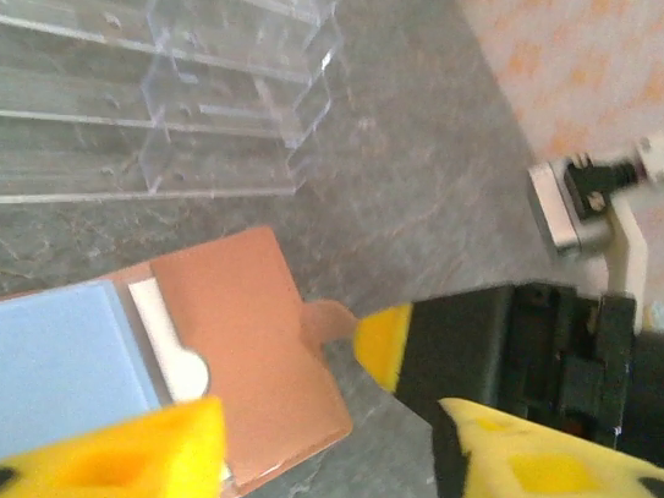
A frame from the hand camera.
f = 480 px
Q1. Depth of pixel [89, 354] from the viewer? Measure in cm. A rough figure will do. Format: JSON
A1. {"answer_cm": 17}

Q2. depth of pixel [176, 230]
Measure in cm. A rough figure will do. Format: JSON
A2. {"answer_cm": 24}

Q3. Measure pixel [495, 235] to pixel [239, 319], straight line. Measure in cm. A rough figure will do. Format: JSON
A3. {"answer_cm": 33}

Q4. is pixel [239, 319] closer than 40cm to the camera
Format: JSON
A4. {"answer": true}

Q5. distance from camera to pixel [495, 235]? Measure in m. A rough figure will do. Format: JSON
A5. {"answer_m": 0.47}

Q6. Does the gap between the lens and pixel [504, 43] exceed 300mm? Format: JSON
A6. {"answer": true}

